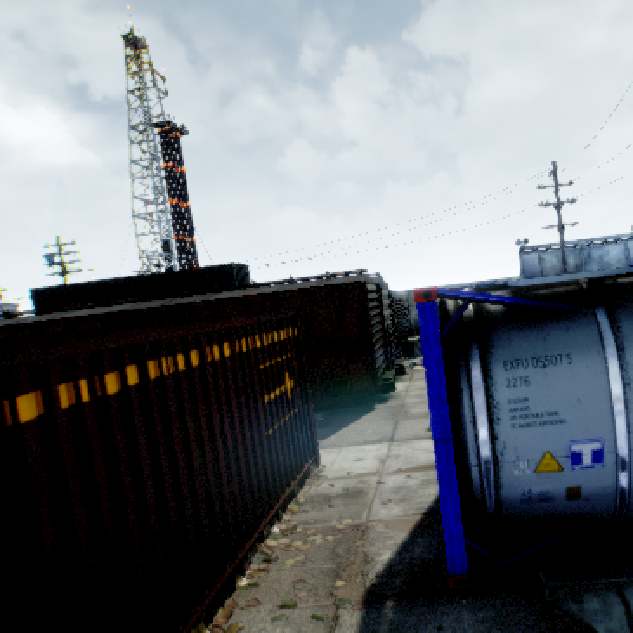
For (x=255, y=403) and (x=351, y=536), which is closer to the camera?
(x=351, y=536)

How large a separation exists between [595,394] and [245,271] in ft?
101

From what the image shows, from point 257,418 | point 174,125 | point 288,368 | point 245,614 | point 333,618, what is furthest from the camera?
point 174,125

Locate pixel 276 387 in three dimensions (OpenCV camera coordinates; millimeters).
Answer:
(-574, 1114, 8703)

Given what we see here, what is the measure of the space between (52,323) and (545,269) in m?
43.9

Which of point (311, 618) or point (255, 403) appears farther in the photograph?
point (255, 403)

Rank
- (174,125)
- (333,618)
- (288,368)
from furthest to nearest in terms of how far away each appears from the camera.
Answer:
(174,125)
(288,368)
(333,618)

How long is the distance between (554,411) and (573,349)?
0.64 m

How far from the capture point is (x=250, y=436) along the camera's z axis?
7.44 meters

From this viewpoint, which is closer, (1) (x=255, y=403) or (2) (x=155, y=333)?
(2) (x=155, y=333)

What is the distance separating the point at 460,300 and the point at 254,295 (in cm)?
1060

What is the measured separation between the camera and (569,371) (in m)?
5.09

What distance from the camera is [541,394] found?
202 inches

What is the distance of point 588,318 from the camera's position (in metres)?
5.23

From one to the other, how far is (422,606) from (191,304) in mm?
12463

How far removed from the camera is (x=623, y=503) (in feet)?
16.9

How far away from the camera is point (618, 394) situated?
495cm

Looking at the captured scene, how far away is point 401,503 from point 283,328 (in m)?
3.48

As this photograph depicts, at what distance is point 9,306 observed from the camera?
262 ft

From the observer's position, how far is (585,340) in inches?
202

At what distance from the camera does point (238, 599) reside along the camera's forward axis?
5968 millimetres

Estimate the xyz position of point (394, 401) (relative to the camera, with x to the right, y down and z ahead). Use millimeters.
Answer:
(2269, 2459, 15647)

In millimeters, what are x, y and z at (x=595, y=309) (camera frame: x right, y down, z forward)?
(2826, -67, 5271)
